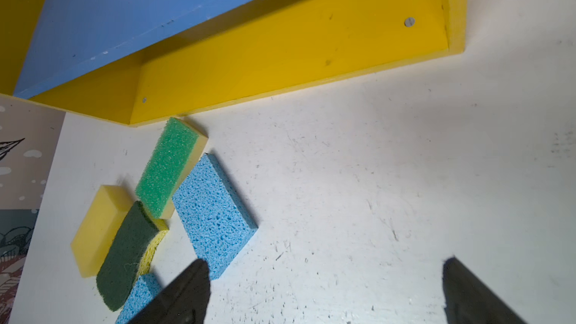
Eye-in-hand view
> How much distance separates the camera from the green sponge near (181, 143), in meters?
Approximately 0.341 m.
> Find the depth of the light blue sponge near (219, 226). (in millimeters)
Close to 289 mm.
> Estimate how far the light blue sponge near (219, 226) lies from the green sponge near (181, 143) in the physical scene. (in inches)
Estimated: 4.8 in.
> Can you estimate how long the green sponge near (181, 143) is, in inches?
I make the green sponge near (181, 143) about 4.7 in.
